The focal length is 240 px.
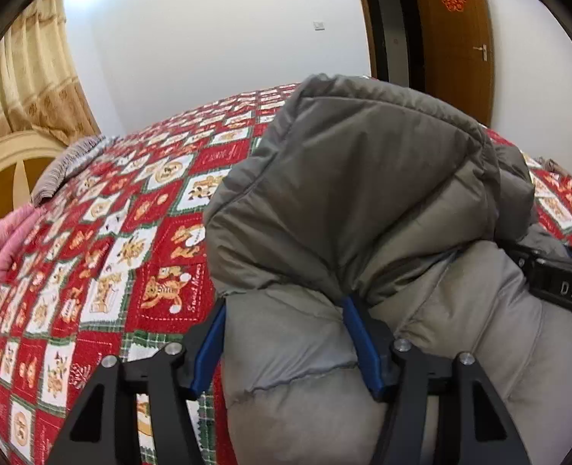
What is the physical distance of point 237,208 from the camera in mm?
107

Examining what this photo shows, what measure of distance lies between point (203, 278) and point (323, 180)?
12.7cm

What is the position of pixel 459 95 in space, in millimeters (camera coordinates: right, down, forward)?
(1629, -1318, 1470)

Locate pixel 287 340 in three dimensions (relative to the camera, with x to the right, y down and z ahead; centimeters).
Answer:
(0.1, 4.4, 8.8)

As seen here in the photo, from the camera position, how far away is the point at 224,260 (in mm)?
114

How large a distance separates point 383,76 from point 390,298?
12.860 feet

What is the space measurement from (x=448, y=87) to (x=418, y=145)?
8.408 feet

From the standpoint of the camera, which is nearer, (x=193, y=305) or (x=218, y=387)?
(x=218, y=387)

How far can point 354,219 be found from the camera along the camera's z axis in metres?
0.102

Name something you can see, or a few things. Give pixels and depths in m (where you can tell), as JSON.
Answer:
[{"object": "round headboard", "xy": [10, 154]}, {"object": "striped pillow", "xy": [63, 165]}, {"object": "pink blanket", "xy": [6, 242]}, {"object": "grey puffer jacket", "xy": [349, 180], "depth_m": 0.096}]

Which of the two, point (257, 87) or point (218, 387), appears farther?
point (257, 87)

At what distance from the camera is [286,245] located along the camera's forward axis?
109mm

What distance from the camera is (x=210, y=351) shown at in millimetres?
77

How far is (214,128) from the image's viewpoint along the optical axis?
0.527 m

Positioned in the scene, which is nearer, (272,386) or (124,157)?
(272,386)

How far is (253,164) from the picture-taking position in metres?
0.107

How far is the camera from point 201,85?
5.206 ft

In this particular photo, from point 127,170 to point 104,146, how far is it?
0.869 metres
